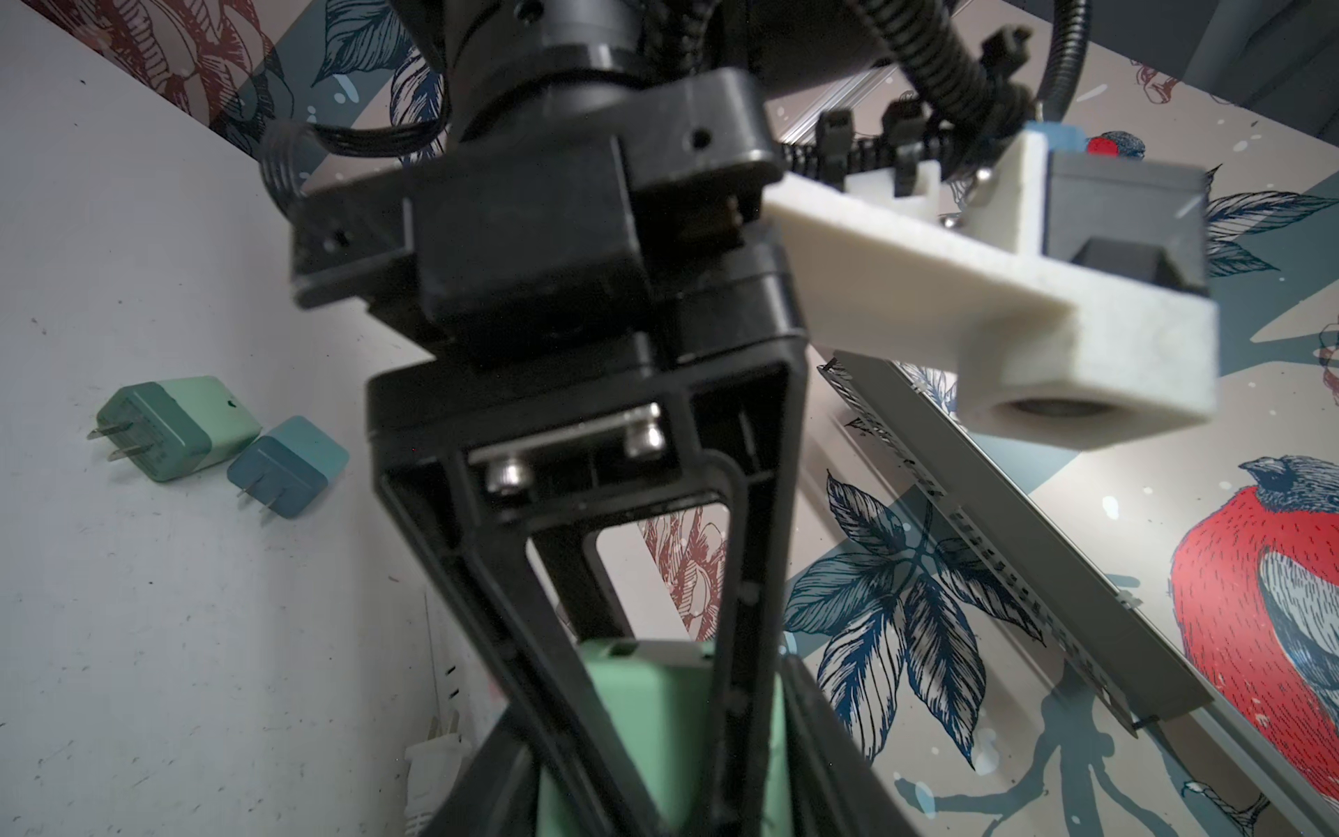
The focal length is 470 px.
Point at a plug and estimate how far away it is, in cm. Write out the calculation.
Location: (178, 425)
Opposite edges: (157, 381), (187, 472)
Apparent size = √((187 − 157)² + (472 − 381)²) = 96 px
Physical size ≈ 4.4 cm
Depth = focal length × physical size ÷ apparent size = 470 × 4.4 ÷ 96 = 21.5 cm
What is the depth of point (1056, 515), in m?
0.546
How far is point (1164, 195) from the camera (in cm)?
8.4
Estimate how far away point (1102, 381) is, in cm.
8.0
